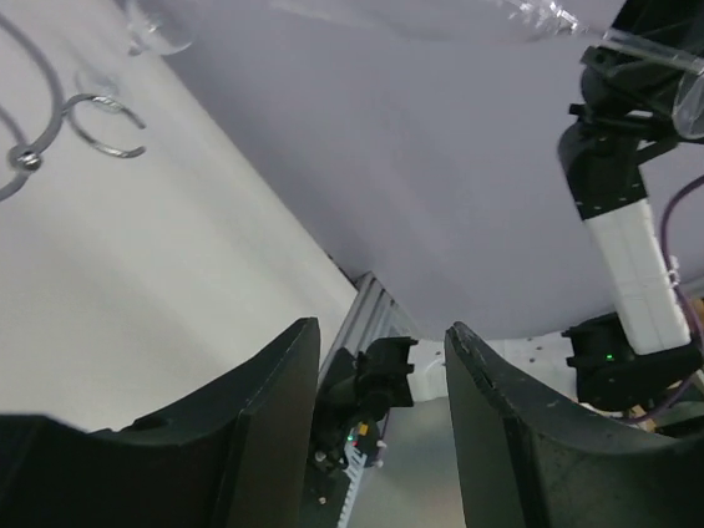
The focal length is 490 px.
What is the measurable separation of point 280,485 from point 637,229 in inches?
16.46

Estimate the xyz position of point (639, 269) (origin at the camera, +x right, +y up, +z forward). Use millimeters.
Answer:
(260, -5, 425)

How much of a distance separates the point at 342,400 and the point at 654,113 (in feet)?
1.60

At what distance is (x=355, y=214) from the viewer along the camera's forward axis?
34.73 inches

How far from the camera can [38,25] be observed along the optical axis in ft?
2.01

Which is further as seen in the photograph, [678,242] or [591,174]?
[678,242]

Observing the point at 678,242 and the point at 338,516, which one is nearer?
the point at 338,516

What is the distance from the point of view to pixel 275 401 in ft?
0.31

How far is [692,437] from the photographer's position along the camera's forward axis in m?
0.04

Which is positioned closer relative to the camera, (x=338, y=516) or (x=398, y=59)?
(x=338, y=516)

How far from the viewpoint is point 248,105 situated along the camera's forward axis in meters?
0.84

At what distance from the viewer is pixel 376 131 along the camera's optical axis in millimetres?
793

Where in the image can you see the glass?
(420, 1)

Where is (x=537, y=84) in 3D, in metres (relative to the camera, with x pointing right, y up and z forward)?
(0.266, 0.258, 0.683)

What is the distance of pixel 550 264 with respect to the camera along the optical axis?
81.7 cm

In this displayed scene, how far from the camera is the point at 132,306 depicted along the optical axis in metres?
0.53

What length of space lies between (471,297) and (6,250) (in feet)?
2.30

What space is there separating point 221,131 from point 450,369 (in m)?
0.74
